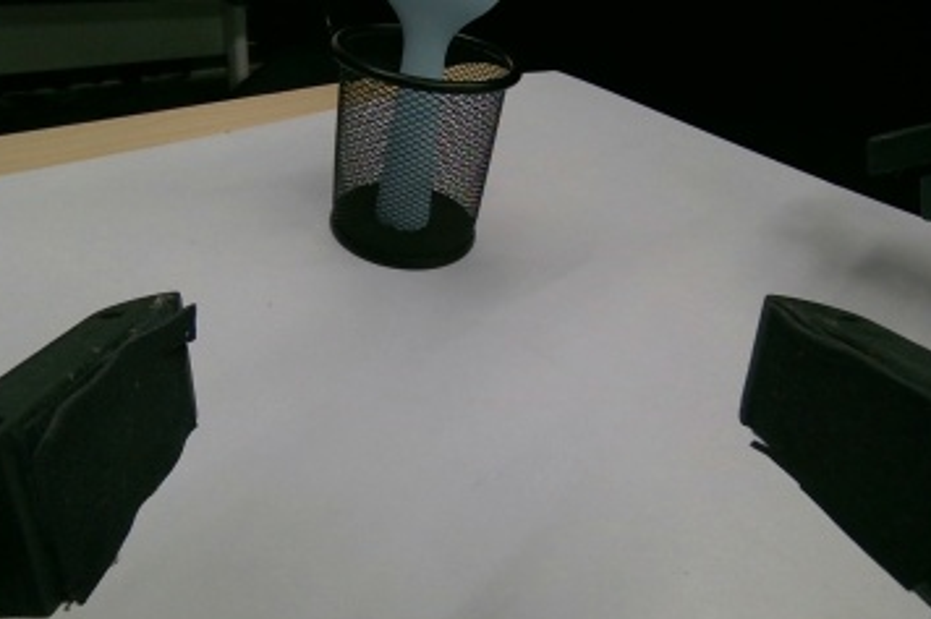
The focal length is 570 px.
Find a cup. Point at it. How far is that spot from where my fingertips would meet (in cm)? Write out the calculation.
Where the fingertips would meet: pixel (482, 323), depth ≈ 11.2 cm
Cup: pixel (417, 124), depth ≈ 24.9 cm
Ahead = object depth - fingertip depth = 24.9 - 11.2 = 13.7 cm
Right of the fingertips ≈ -1.6 cm
Down from the fingertips ≈ -8.5 cm
Distance = √(ahead² + right² + down²) = √(13.7² + (-1.6)² + (-8.5)²) = 16.2 cm
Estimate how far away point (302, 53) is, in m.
1.195
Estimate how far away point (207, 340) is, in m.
0.240
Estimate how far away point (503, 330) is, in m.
0.274
